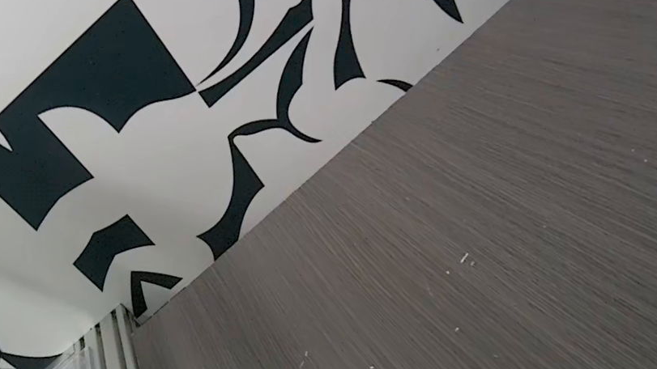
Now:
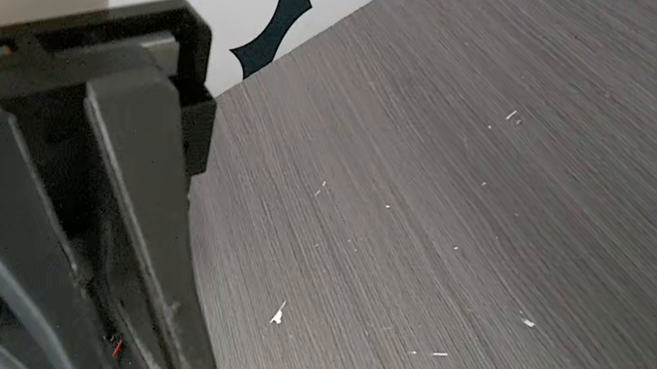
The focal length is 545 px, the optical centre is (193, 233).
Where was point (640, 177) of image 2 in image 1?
[599, 299]
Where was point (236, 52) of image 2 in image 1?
[203, 237]
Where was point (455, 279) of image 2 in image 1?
out of view
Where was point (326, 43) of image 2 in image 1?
[283, 216]
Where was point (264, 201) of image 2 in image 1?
out of view
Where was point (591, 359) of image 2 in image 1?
out of view
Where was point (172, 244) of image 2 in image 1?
moved
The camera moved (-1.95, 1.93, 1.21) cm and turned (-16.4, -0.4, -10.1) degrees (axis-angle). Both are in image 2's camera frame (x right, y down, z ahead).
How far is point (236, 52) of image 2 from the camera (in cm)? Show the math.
Match in image 1: (203, 237)
Lens distortion: small, but non-square pixels can throw off triangulation
Estimated depth ≈ 72.3 cm
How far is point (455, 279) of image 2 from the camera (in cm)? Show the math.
Match in image 1: out of view, so can't triangulate
Estimated depth ≈ 39.4 cm
